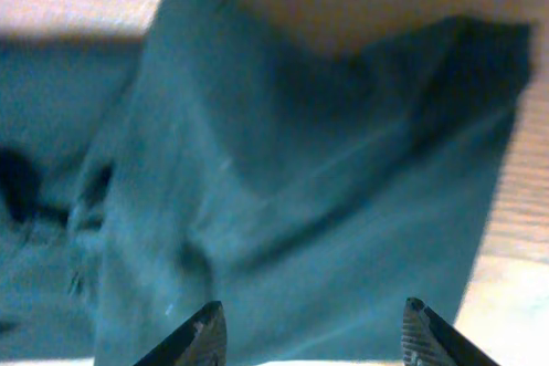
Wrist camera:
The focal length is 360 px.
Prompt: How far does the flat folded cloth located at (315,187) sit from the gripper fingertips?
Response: around 0.090 meters

